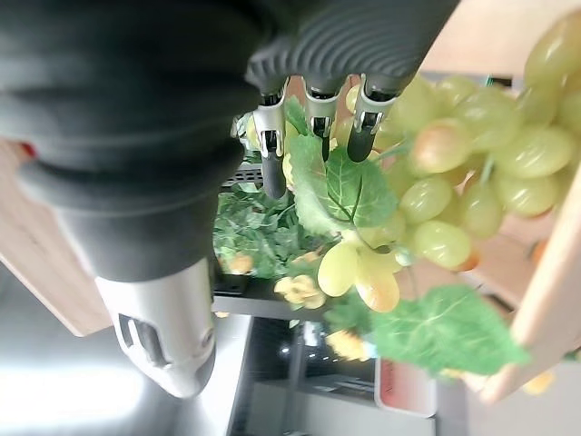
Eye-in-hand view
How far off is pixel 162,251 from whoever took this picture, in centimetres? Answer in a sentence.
Its depth is about 6.1 cm.
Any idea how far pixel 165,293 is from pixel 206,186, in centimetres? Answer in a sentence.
The distance is about 2.9 cm.
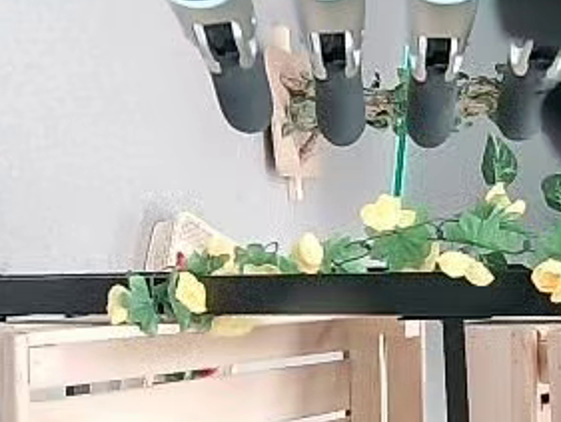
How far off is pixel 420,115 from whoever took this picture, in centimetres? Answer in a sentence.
Its depth is about 19.1 cm.
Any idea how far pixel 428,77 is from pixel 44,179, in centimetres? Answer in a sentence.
The distance is about 76.1 cm.
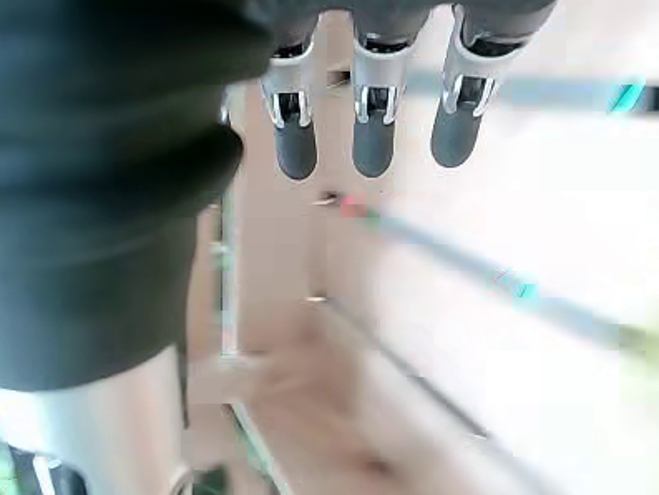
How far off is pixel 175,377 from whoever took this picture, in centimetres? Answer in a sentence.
Its depth is about 7.4 cm.
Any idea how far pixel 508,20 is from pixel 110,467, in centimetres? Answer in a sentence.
The distance is about 9.9 cm.
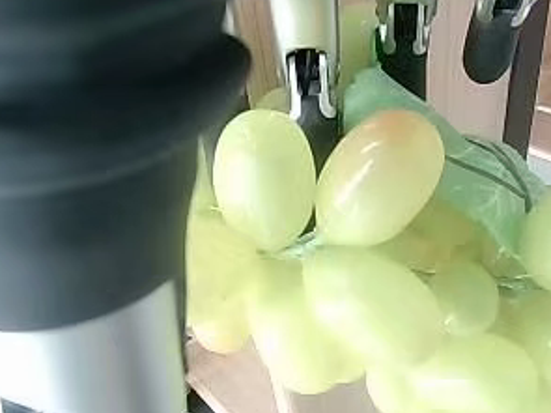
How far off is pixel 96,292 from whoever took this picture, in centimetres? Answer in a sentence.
Its depth is about 6.4 cm.
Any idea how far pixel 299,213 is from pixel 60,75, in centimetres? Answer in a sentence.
The distance is about 8.2 cm.
